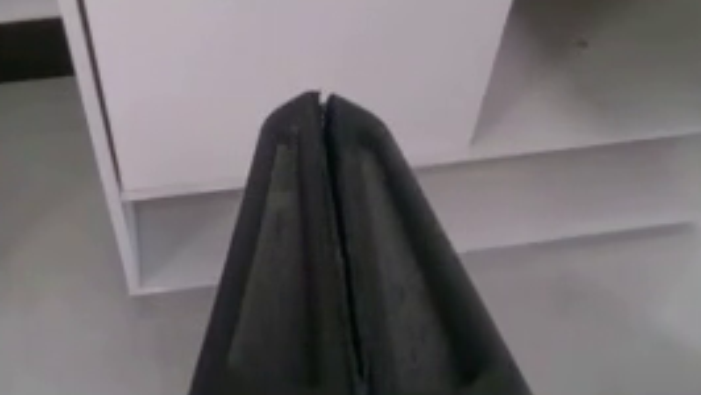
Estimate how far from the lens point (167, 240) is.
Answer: 678 millimetres
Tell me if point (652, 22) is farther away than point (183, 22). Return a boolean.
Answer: true
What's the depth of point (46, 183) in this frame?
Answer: 738 millimetres
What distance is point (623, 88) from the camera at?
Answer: 678 millimetres
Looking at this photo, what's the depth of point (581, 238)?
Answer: 762 millimetres
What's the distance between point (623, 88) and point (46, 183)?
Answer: 484 millimetres
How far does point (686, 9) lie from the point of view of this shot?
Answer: 725 millimetres
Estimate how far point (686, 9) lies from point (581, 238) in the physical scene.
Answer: 206 millimetres
